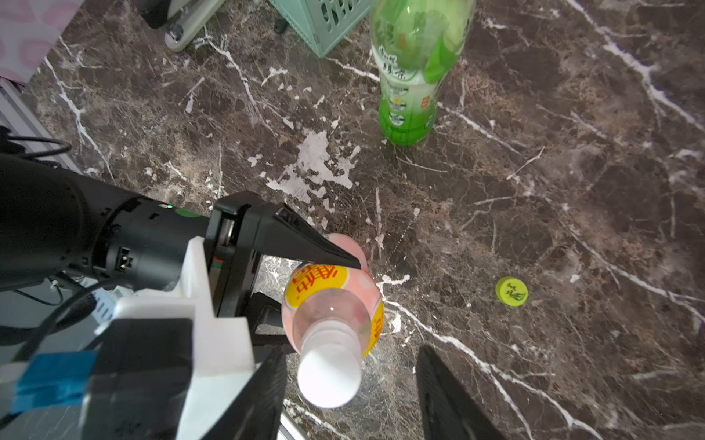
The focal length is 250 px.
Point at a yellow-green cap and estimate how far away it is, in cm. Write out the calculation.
Position in the image: (510, 289)
Opposite edges: (505, 303), (517, 279)
Size in pixels = √((517 − 505)² + (303 − 279)²) = 27 px
Real size ≈ 3.0 cm
Depth = focal length × real size / size in pixels = 250 × 3.0 / 27 = 27.8 cm
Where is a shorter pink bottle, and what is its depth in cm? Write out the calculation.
Position in the image: (331, 301)
Opposite edges: (321, 264), (353, 396)
Size in pixels = √((353 − 321)² + (396 − 264)²) = 136 px
Real size ≈ 7.5 cm
Depth = focal length × real size / size in pixels = 250 × 7.5 / 136 = 13.8 cm
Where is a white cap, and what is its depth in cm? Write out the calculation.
Position in the image: (329, 376)
Opposite edges: (299, 363), (361, 363)
Size in pixels = 361 − 299 = 62 px
Real size ≈ 2.8 cm
Depth = focal length × real size / size in pixels = 250 × 2.8 / 62 = 11.3 cm
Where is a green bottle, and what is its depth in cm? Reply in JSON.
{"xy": [419, 29], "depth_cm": 14.7}
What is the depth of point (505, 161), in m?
0.302
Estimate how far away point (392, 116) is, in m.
0.260
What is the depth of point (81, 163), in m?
0.401
